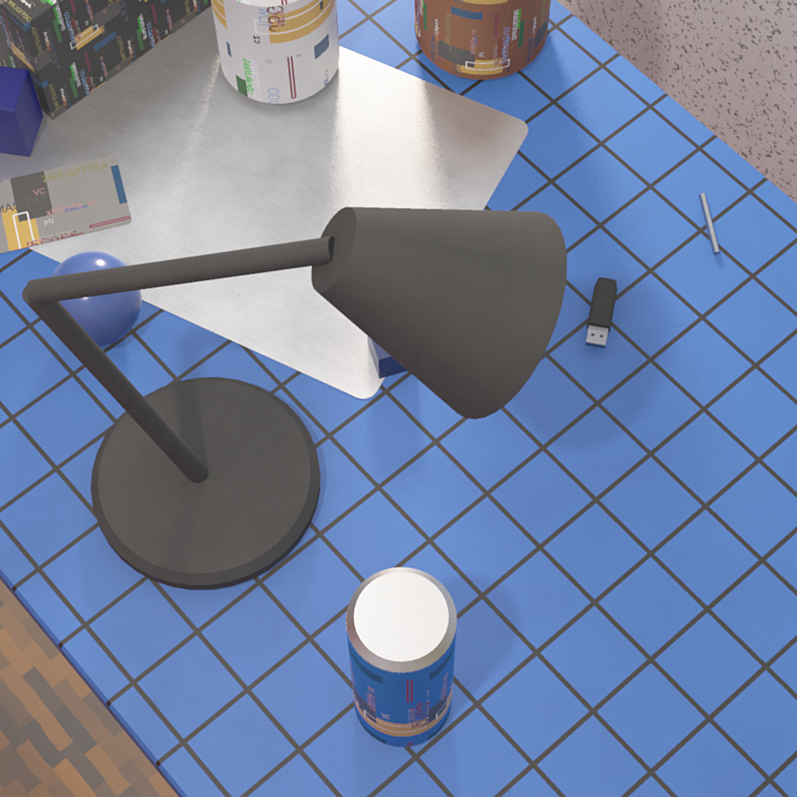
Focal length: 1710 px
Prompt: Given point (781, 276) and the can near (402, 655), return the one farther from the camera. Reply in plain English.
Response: The farther one is point (781, 276).

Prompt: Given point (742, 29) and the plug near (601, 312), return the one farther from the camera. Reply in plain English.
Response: The farther one is point (742, 29).

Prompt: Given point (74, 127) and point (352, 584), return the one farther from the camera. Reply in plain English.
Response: The farther one is point (74, 127).

